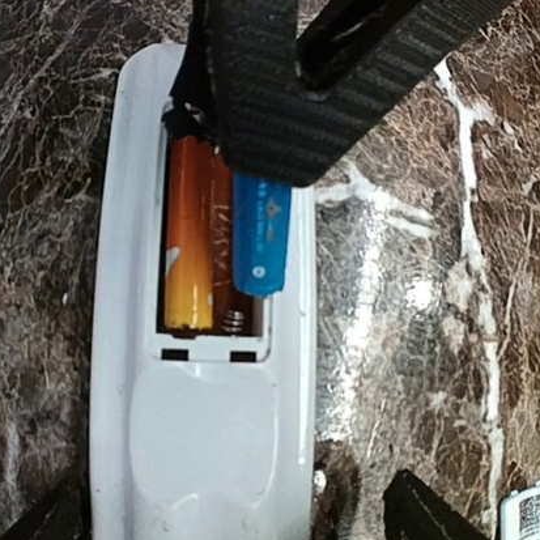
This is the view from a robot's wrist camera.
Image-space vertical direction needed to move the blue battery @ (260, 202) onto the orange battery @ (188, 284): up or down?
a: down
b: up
a
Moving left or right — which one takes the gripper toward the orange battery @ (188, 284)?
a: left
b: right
a
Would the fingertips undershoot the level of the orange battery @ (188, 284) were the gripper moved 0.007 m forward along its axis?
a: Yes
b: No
a
